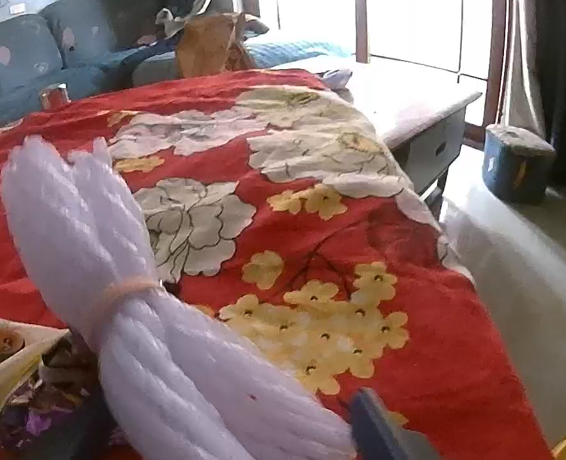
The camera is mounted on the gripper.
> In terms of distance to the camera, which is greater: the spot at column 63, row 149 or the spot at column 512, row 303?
the spot at column 512, row 303
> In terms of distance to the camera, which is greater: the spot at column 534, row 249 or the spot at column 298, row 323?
the spot at column 534, row 249
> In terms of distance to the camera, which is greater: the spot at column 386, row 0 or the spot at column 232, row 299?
the spot at column 386, row 0
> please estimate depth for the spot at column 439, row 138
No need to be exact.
about 108 cm
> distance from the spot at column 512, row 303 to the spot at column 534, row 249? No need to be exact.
about 33 cm
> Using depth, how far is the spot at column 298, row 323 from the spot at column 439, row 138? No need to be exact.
about 107 cm
